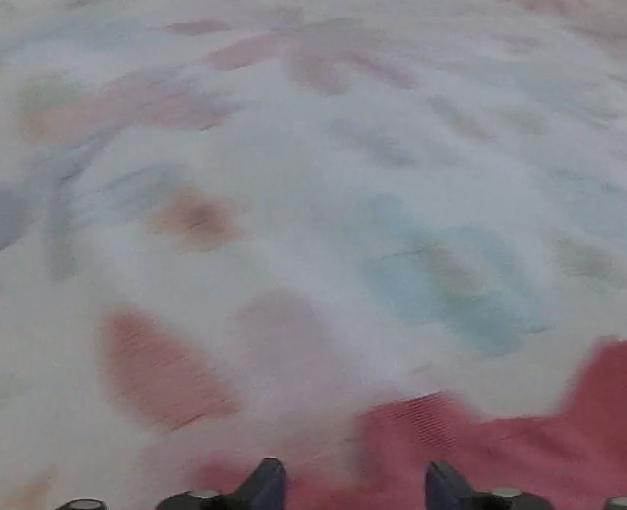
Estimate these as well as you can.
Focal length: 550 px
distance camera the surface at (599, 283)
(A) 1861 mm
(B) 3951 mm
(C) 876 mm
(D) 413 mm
(D) 413 mm

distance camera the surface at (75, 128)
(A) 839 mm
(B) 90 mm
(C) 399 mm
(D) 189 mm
(C) 399 mm

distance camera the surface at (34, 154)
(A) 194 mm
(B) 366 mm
(B) 366 mm

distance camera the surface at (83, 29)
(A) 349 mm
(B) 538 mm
(B) 538 mm

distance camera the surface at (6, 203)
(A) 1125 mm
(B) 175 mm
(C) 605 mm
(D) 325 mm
(D) 325 mm

